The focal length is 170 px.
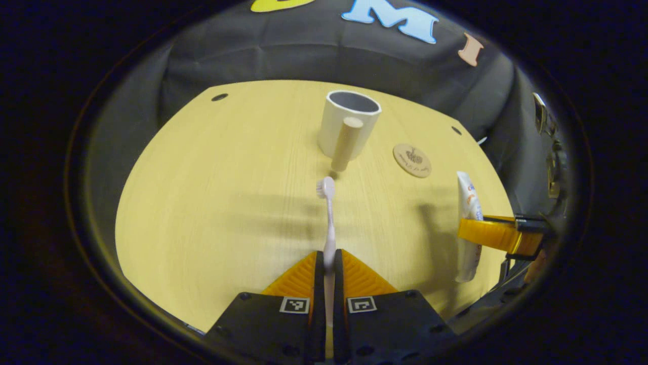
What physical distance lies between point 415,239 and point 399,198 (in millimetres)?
77

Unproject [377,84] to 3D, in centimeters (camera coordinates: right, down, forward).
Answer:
(21.5, -47.5, 50.8)

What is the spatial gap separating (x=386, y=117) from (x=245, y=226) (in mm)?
427

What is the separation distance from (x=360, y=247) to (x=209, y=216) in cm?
20.7

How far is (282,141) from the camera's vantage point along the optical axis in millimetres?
272

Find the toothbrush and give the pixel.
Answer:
(329, 218)

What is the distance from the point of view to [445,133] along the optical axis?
411 mm

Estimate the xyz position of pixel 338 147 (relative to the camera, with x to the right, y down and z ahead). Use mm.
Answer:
(16, -55, 190)

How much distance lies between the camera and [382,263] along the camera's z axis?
0.18m

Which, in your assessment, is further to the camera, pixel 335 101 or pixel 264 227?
pixel 335 101

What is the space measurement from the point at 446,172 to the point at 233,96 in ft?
2.08

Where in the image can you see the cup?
(348,124)

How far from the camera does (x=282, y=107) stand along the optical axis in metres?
0.34

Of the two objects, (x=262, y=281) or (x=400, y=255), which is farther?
(x=400, y=255)

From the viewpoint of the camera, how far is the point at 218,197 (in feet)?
0.64

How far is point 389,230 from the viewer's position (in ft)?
0.67

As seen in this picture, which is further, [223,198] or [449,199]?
[449,199]

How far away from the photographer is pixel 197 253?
14.5cm

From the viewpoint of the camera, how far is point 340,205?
0.22m
